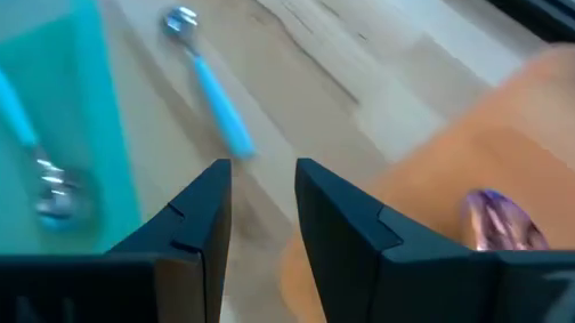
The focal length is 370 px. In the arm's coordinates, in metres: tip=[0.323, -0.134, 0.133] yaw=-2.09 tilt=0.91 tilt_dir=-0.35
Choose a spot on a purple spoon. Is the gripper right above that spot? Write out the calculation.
Purple spoon: at (495, 215)
Going straight down, the gripper lands at: (300, 257)
Offset right in the picture ≈ 0.100 m
Offset up in the picture ≈ 0.012 m
Picture right, in the arm's axes = (cos(yaw), sin(yaw)) = (cos(-2.09), sin(-2.09)) = (-0.496, -0.868)
Picture up, in the arm's axes = (-sin(yaw), cos(yaw)) = (0.868, -0.496)
Move = offset right · picture right + offset up · picture up = 0.100 · (-0.496, -0.868) + 0.012 · (0.868, -0.496) = (-0.039, -0.093) m
Goal = tip + move = (0.323, -0.134) + (-0.039, -0.093) = (0.284, -0.227) m
Length of the move = √((-0.039)² + (-0.093)²) = 0.101 m
Lined up (within 0.02 m)? 0.101 ≥ 0.02, so no
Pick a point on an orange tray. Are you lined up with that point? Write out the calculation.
Orange tray: at (495, 129)
Going straight down, the gripper lands at: (300, 257)
Offset right in the picture ≈ 0.128 m
Offset up in the picture ≈ 0.072 m
Picture right, in the arm's axes = (cos(yaw), sin(yaw)) = (cos(-2.09), sin(-2.09)) = (-0.496, -0.868)
Picture up, in the arm's axes = (-sin(yaw), cos(yaw)) = (0.868, -0.496)
Move = offset right · picture right + offset up · picture up = 0.128 · (-0.496, -0.868) + 0.072 · (0.868, -0.496) = (-0.001, -0.147) m
Goal = tip + move = (0.323, -0.134) + (-0.001, -0.147) = (0.322, -0.281) m
Length of the move = √((-0.001)² + (-0.147)²) = 0.147 m
Lined up (within 0.02 m)? 0.147 ≥ 0.02, so no
